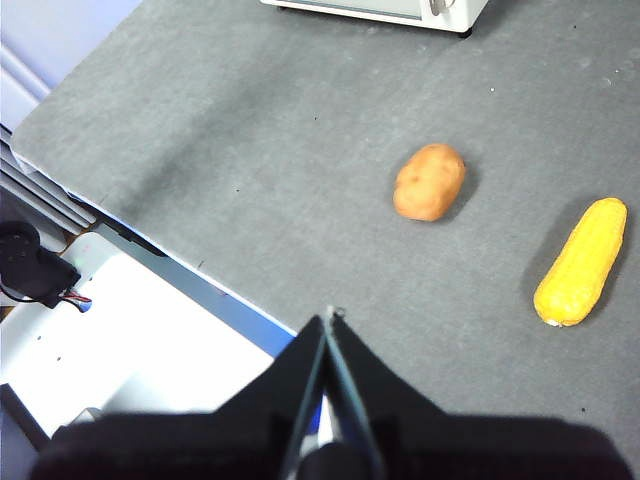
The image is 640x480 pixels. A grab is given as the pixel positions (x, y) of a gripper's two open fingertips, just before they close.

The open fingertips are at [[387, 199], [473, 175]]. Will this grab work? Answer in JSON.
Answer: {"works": true}

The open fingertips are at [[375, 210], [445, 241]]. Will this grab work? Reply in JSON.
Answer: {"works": false, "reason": "slips"}

